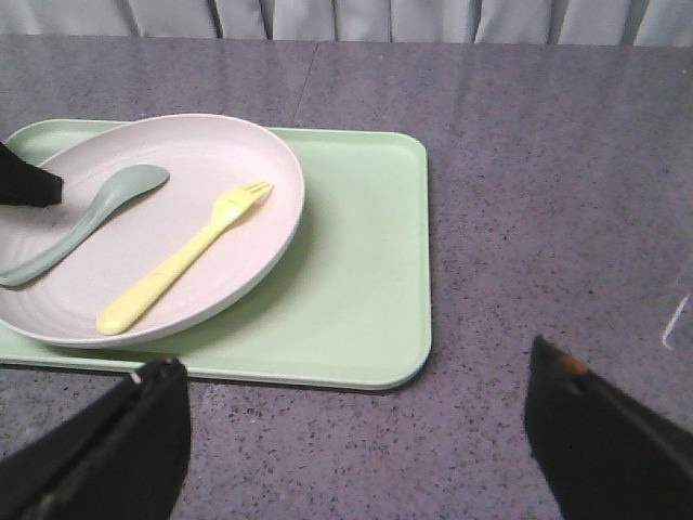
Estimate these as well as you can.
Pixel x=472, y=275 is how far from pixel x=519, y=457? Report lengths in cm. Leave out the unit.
12.7

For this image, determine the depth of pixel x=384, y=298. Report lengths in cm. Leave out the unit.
34.5

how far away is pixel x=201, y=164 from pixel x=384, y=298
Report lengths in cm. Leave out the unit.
20.8

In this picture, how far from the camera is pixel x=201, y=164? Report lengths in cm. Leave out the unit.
45.1

